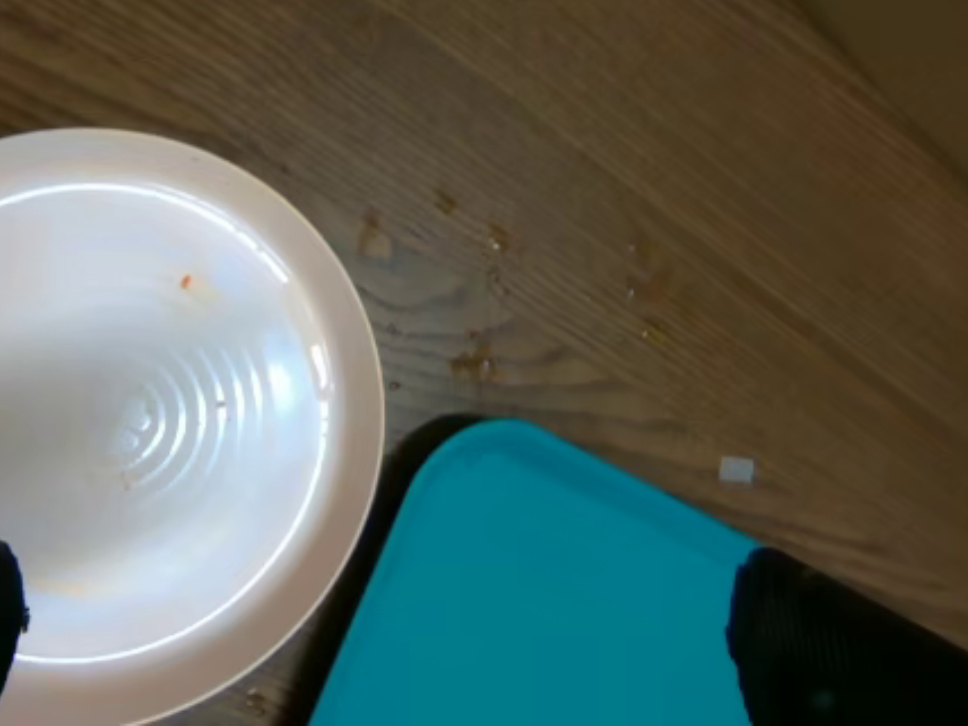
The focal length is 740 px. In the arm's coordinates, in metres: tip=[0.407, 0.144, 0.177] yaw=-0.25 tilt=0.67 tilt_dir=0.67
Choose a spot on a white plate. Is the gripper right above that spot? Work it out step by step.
White plate: at (68, 378)
Where the gripper would land: (152, 442)
Gap right in the image ≈ -0.028 m
Gap up in the image ≈ 0.023 m
Image right, in the arm's axes = (cos(yaw), sin(yaw)) = (cos(-0.25), sin(-0.25)) = (0.969, -0.247)
Image up, in the arm's axes = (-sin(yaw), cos(yaw)) = (0.247, 0.969)
Move = gap right × image right + gap up × image up = -0.028 × (0.969, -0.247) + 0.023 × (0.247, 0.969) = (-0.021, 0.029) m
New position = tip + move = (0.407, 0.144) + (-0.021, 0.029) = (0.386, 0.173) m
Length of the move = √((-0.021)² + 0.029²) = 0.036 m
Lined up (within 0.02 m)? 0.036 ≥ 0.02, so no
